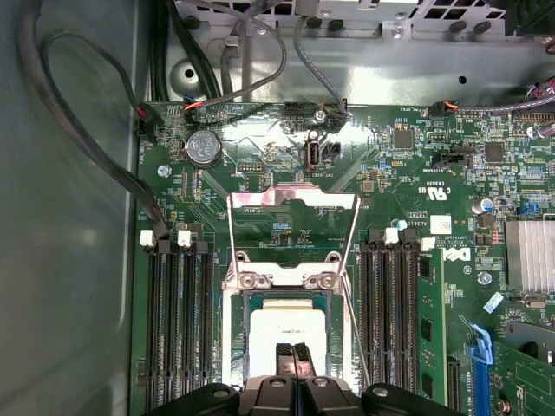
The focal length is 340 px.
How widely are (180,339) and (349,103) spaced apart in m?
0.181

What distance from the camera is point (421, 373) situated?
7.65 inches

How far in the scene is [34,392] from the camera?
121 mm

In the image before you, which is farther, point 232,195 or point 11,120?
point 232,195

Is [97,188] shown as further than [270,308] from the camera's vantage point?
No

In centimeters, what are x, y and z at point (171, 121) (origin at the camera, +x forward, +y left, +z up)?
(20.9, 6.5, 5.5)

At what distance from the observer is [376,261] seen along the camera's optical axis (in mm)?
202

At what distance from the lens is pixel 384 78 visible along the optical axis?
229mm

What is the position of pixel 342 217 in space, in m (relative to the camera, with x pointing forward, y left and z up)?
(0.207, -0.039, -0.004)

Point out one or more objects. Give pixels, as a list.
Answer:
- cpu cover [294,199]

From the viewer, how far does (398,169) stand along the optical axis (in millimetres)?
211

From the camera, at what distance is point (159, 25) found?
0.741ft

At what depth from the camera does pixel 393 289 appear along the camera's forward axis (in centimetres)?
20.1

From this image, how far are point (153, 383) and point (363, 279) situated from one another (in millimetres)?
135

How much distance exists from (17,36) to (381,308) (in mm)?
205

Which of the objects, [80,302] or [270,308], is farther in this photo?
[270,308]

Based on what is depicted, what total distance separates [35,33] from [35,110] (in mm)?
25

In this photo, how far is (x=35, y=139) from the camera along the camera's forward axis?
0.120 m
